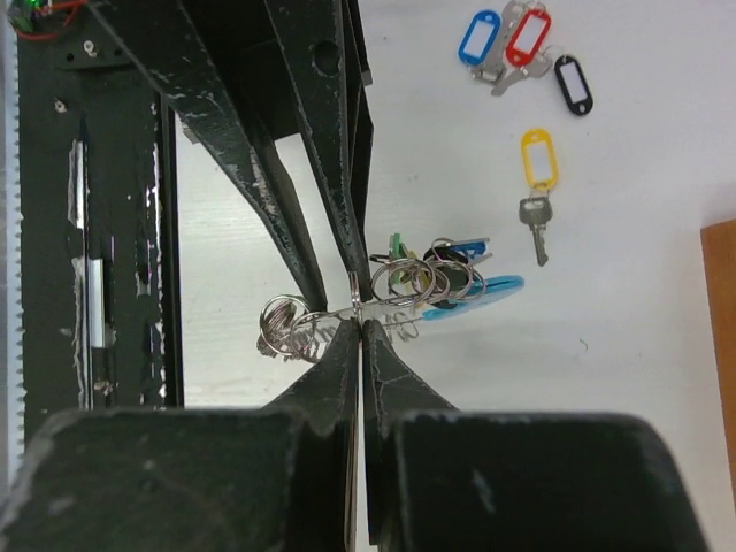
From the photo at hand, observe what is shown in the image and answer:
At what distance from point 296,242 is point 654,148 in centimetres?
32.2

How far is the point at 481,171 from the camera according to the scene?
34.6 cm

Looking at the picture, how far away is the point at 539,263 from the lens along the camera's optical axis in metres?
0.338

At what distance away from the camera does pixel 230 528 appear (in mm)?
29

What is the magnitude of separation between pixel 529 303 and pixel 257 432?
0.330 meters

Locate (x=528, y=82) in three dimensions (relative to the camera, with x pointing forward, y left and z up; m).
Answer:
(0.349, -0.126, 0.153)

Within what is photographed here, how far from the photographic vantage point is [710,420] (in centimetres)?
32.3

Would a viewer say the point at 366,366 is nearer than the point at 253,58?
Yes

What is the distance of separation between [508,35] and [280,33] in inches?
11.80

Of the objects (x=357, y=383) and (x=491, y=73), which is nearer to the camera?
(x=357, y=383)

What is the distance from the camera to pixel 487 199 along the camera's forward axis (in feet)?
1.128

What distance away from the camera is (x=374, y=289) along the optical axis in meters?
0.162

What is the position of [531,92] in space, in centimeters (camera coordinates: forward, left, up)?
(34.8, -12.8, 14.4)

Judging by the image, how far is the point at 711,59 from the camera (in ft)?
1.124

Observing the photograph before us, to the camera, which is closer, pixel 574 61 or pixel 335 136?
pixel 335 136

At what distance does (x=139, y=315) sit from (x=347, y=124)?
0.279 m

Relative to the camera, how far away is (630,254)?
0.335m

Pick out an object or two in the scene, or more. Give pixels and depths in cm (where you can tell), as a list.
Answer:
- blue tag (477,38): 34.9 cm
- yellow-tagged key (537,161): 34.1 cm
- keyring (431,282)
- red tag (529,35): 34.9 cm
- black tag (574,84): 34.0 cm
